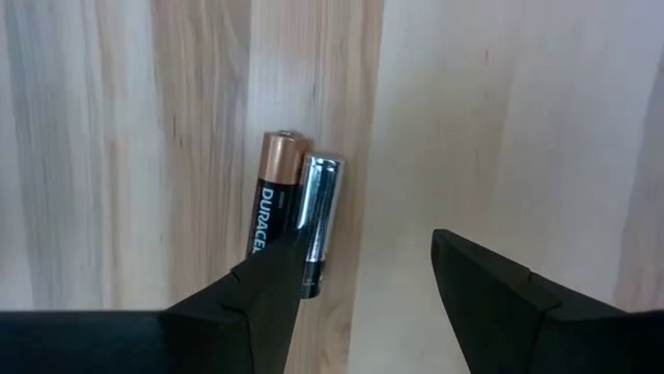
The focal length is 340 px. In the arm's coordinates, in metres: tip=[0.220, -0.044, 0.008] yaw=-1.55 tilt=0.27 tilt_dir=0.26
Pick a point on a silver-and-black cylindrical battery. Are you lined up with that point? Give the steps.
Silver-and-black cylindrical battery: at (324, 165)
Spot straight below the gripper: (365, 242)
Offset right in the image ≈ -0.013 m
Offset up in the image ≈ 0.026 m
Image right, in the arm's axes = (cos(yaw), sin(yaw)) = (cos(-1.55), sin(-1.55)) = (0.021, -1.000)
Image up, in the arm's axes = (-sin(yaw), cos(yaw)) = (1.000, 0.021)
Move = offset right · image right + offset up · image up = -0.013 · (0.021, -1.000) + 0.026 · (1.000, 0.021) = (0.026, 0.014) m
New position = tip + move = (0.220, -0.044) + (0.026, 0.014) = (0.246, -0.030) m
Length of the move = √(0.026² + 0.014²) = 0.030 m
Lined up (within 0.02 m)? 0.030 ≥ 0.02, so no
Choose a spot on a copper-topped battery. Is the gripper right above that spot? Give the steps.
Copper-topped battery: at (286, 144)
Spot straight below the gripper: (365, 242)
Offset right in the image ≈ -0.026 m
Offset up in the image ≈ 0.034 m
Image right, in the arm's axes = (cos(yaw), sin(yaw)) = (cos(-1.55), sin(-1.55)) = (0.021, -1.000)
Image up, in the arm's axes = (-sin(yaw), cos(yaw)) = (1.000, 0.021)
Move = offset right · image right + offset up · image up = -0.026 · (0.021, -1.000) + 0.034 · (1.000, 0.021) = (0.033, 0.027) m
New position = tip + move = (0.220, -0.044) + (0.033, 0.027) = (0.253, -0.017) m
Length of the move = √(0.033² + 0.027²) = 0.043 m
Lined up (within 0.02 m)? 0.043 ≥ 0.02, so no
